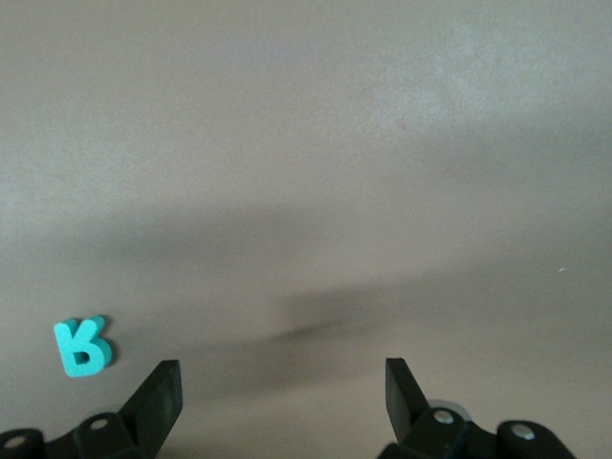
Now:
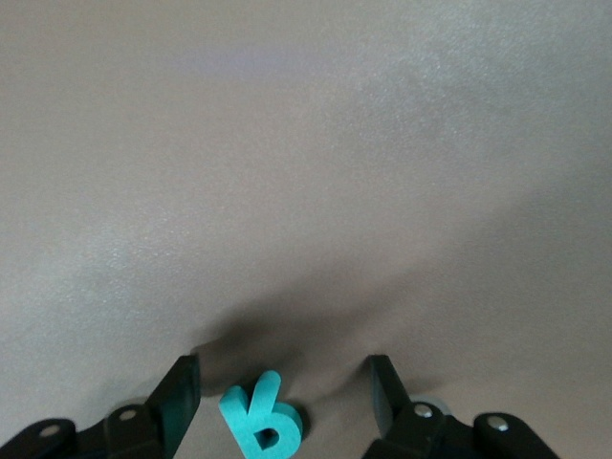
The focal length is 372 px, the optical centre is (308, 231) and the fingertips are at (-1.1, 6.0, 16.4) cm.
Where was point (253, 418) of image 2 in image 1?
[75, 342]
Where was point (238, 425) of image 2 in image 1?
[63, 344]
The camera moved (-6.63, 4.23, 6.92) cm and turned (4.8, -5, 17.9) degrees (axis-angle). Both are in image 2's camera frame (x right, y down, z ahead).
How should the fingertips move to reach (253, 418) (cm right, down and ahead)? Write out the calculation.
In image 1: (75, 342)
Lens distortion: small
Without the rotation = (75, 342) rotated by (-4.8, 5, -17.9) degrees = (159, 432)
Disparity in x = 159 - 253 = -94 px
Pixels from centre = 159 - 308 = -149 px
Depth = (focal length * move right - pixels from centre * move ahead) / disparity = (372 * (-6.63) - (-149) * 6.92) / (-94) = (-2466.36 - (-1031.08)) / (-94) = -1435.28 / (-94) = 15.3 cm
Right of the camera = (x - centre x) * depth / focal length = (253 - 308) * 15.3 / 372 = -2.3 cm
Down from the camera = (y - centre y) * depth / focal length = (418 - 231) * 15.3 / 372 = 7.7 cm
Offset = (right, down, depth) - fingertips = (-2.3, 7.7, 15.3) - (-1.1, 6.0, 16.4) = (-1.2, 1.7, -1.1) cm
Between the fingers? maybe
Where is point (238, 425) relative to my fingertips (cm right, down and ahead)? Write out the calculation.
In image 1: (63, 344)
Lens distortion: small
Without the rotation = (63, 344) rotated by (-4.8, 5, -17.9) degrees = (149, 437)
Disparity in x = 149 - 238 = -89 px
Pixels from centre = 149 - 308 = -159 px
Depth = (focal length * move right - pixels from centre * move ahead) / disparity = (372 * (-6.63) - (-159) * 6.92) / (-89) = (-2466.36 - (-1100.28)) / (-89) = -1366.08 / (-89) = 15.3 cm
Right of the camera = (x - centre x) * depth / focal length = (238 - 308) * 15.3 / 372 = -2.9 cm
Down from the camera = (y - centre y) * depth / focal length = (425 - 231) * 15.3 / 372 = 8.0 cm
Offset = (right, down, depth) - fingertips = (-2.9, 8.0, 15.3) - (-1.1, 6.0, 16.4) = (-1.8, 2.0, -1.1) cm
Between the fingers? no
